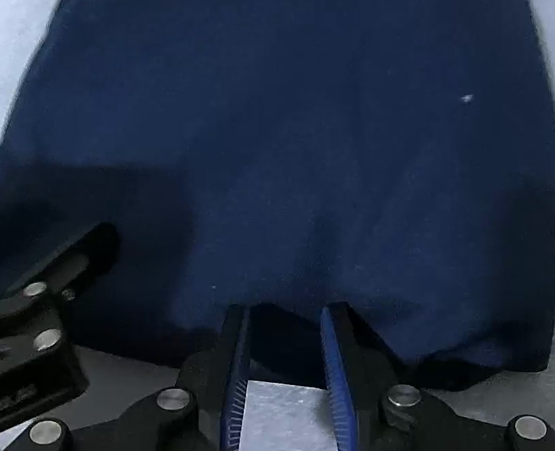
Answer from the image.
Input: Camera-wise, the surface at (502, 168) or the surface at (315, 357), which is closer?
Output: The surface at (502, 168), it seems.
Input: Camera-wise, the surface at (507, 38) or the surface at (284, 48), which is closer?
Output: The surface at (507, 38), it seems.
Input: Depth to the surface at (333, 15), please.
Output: 13.4 cm.
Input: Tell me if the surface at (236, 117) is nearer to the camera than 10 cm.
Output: no
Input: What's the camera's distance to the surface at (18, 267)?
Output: About 15.0 cm.
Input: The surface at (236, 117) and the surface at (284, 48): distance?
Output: About 3.0 cm apart.
